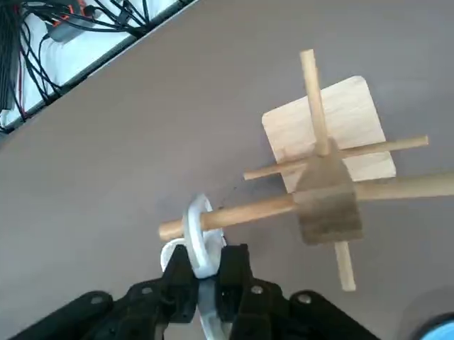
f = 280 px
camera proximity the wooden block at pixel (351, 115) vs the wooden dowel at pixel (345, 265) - the wooden dowel
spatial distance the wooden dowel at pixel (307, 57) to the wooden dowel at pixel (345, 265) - 159 millimetres
